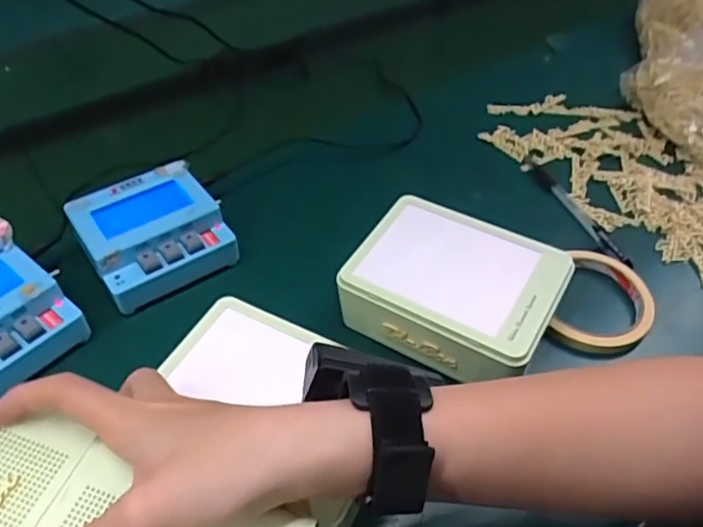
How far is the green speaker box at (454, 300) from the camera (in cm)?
42.1
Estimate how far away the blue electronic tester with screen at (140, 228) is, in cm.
46.8
